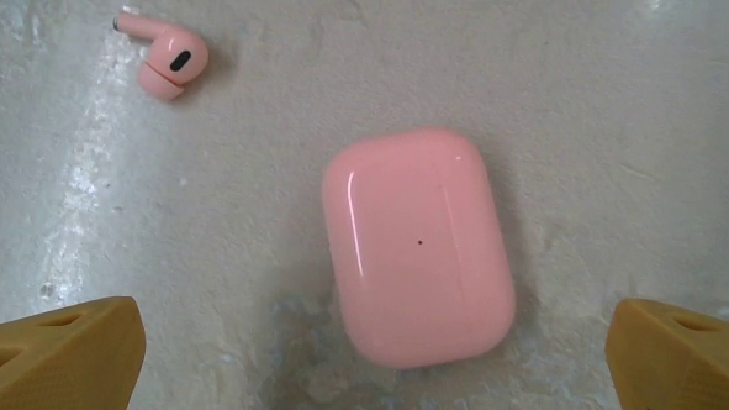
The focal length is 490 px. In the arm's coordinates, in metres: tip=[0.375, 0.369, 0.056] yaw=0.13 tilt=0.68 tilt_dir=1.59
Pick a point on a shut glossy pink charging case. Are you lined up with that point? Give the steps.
Shut glossy pink charging case: pixel (420, 247)
Going straight down, the gripper lands at: (366, 306)
Gap right in the image ≈ 0.013 m
Gap up in the image ≈ 0.014 m
Image right, in the arm's axes = (cos(yaw), sin(yaw)) = (cos(0.13), sin(0.13)) = (0.992, 0.130)
Image up, in the arm's axes = (-sin(yaw), cos(yaw)) = (-0.130, 0.992)
Move = gap right × image right + gap up × image up = 0.013 × (0.992, 0.130) + 0.014 × (-0.130, 0.992) = (0.011, 0.016) m
Goal = tip + move = (0.375, 0.369) + (0.011, 0.016) = (0.386, 0.385) m
Length of the move = √(0.011² + 0.016²) = 0.019 m
Lined up (within 0.02 m)? 0.019 < 0.02, so yes
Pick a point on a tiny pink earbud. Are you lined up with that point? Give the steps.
Tiny pink earbud: pixel (164, 64)
Going straight down, the gripper lands at: (366, 306)
Gap right in the image ≈ -0.057 m
Gap up in the image ≈ 0.064 m
Image right, in the arm's axes = (cos(yaw), sin(yaw)) = (cos(0.13), sin(0.13)) = (0.992, 0.130)
Image up, in the arm's axes = (-sin(yaw), cos(yaw)) = (-0.130, 0.992)
Move = gap right × image right + gap up × image up = -0.057 × (0.992, 0.130) + 0.064 × (-0.130, 0.992) = (-0.065, 0.056) m
Goal = tip + move = (0.375, 0.369) + (-0.065, 0.056) = (0.310, 0.425) m
Length of the move = √((-0.065)² + 0.056²) = 0.086 m
Lined up (within 0.02 m)? 0.086 ≥ 0.02, so no
